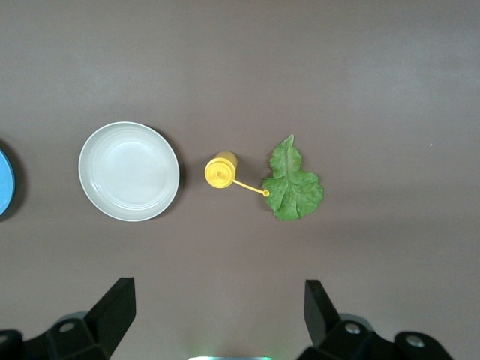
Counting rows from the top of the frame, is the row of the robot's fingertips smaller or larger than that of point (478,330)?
smaller

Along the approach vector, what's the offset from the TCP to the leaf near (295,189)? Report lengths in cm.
41.3 cm

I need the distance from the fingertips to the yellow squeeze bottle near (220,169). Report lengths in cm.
27.1 cm

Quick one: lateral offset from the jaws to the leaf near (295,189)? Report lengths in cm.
12.2 cm right

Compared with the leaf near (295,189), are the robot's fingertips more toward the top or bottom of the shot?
bottom

